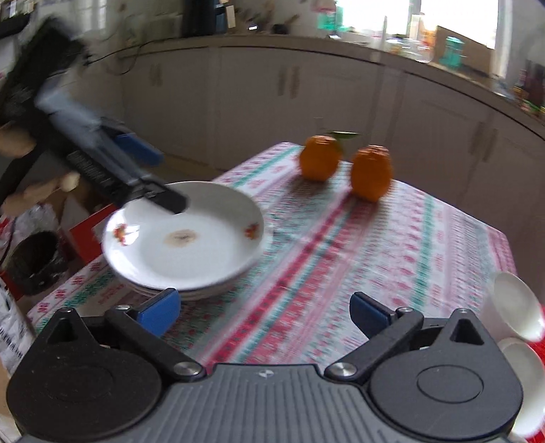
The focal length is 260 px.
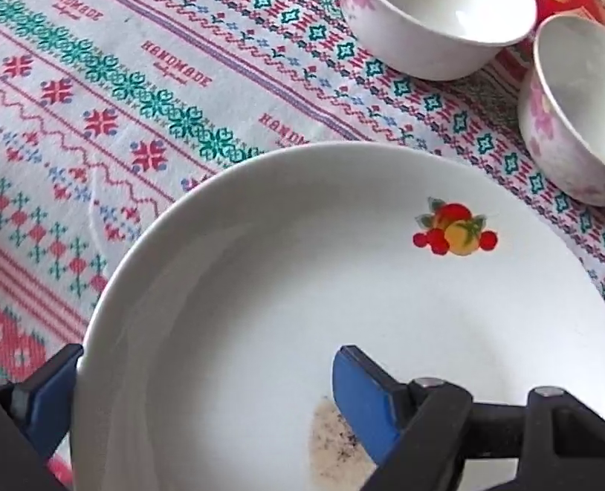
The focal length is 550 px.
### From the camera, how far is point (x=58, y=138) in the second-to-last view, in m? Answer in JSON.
{"result_m": 0.115}

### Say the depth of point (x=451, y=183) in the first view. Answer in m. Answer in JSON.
{"result_m": 0.893}

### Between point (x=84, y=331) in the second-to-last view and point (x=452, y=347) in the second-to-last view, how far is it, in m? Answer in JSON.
{"result_m": 0.111}

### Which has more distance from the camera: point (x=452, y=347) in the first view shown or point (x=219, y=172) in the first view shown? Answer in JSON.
{"result": "point (x=219, y=172) in the first view shown"}

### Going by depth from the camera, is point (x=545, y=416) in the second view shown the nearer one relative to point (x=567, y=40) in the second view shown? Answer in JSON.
{"result": true}

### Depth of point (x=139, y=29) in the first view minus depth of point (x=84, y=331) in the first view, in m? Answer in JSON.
{"result_m": 1.143}

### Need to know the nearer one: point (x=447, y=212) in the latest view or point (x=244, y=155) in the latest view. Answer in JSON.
{"result": "point (x=447, y=212) in the latest view"}

